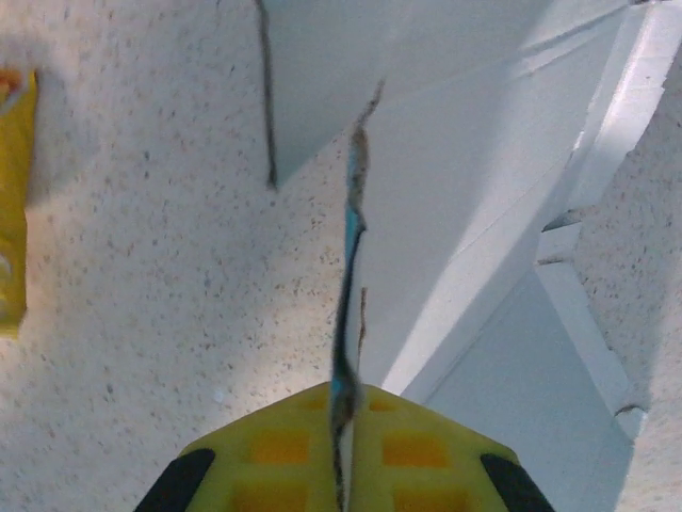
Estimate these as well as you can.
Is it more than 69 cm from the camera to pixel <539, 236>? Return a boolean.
false
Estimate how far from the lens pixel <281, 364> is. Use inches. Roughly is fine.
Approximately 10 in.
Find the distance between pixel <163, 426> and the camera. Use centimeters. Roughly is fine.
Close to 25 cm.
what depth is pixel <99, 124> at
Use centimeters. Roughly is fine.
Estimated at 24 cm.
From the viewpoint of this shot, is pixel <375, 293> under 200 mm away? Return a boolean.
false
